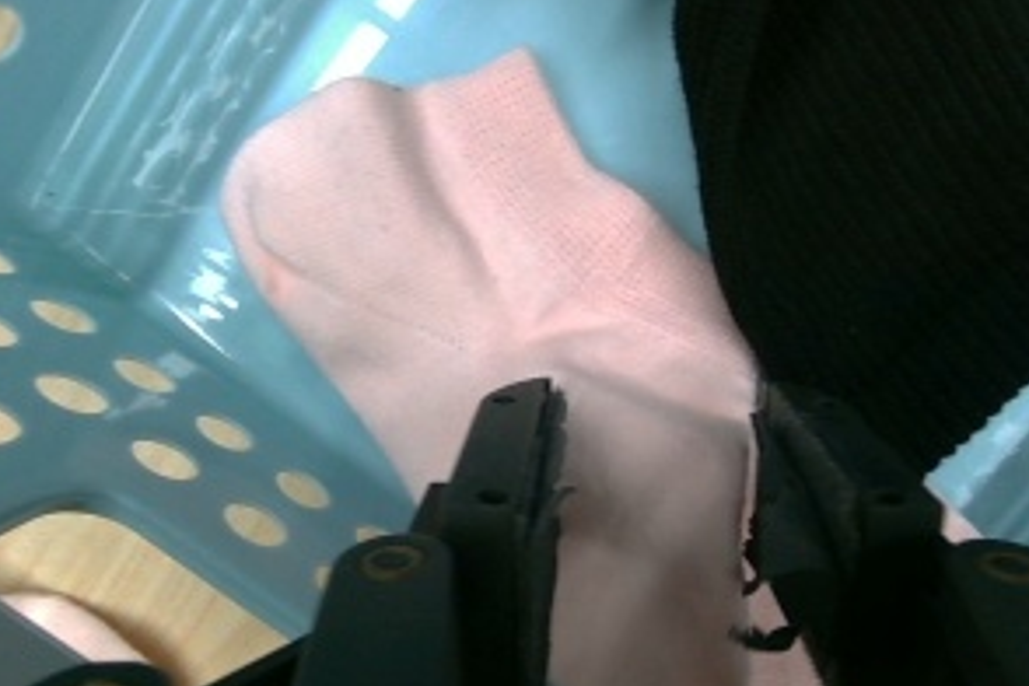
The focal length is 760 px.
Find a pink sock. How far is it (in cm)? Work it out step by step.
Position in the image: (467, 267)
Endpoints: (340, 86), (741, 620)
Apparent size = √((741 − 340)² + (620 − 86)²) = 668 px
True size ≈ 10.0 cm
Depth = focal length × true size / apparent size = 760 × 10.0 / 668 = 11.4 cm
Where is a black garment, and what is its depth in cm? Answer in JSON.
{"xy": [946, 218], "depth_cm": 12.2}
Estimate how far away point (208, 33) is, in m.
0.127
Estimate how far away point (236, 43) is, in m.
0.128
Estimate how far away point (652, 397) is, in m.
0.099
